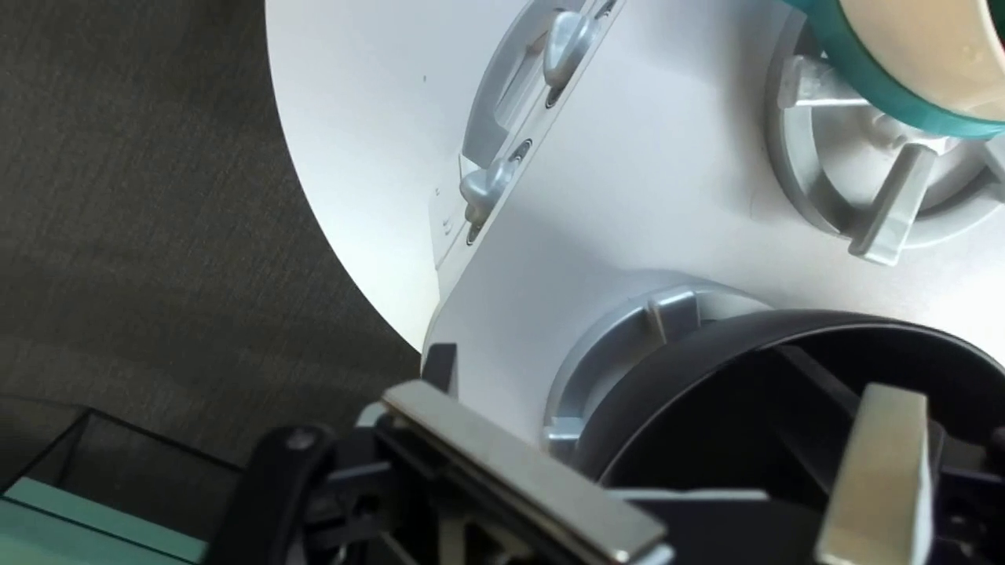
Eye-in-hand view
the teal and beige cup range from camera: 17.4 cm.
